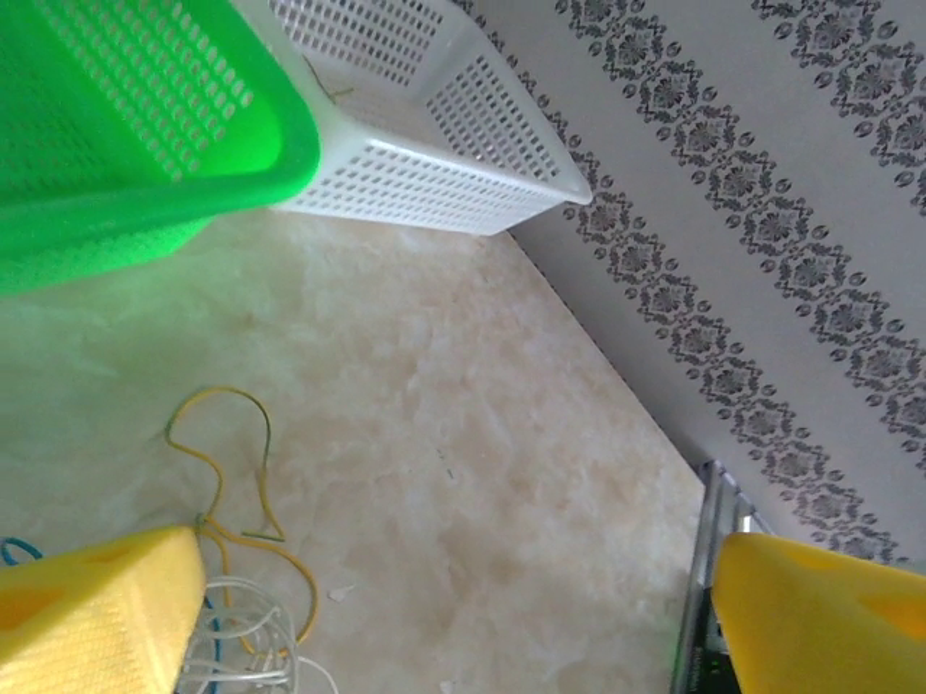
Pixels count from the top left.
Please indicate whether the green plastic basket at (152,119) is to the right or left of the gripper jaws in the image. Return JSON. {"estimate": "left"}
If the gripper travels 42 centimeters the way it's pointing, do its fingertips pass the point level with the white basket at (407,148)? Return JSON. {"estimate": true}
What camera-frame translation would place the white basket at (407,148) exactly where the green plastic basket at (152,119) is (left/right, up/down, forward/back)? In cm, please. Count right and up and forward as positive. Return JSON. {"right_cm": -13.7, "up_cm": 1.1, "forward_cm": -1.5}
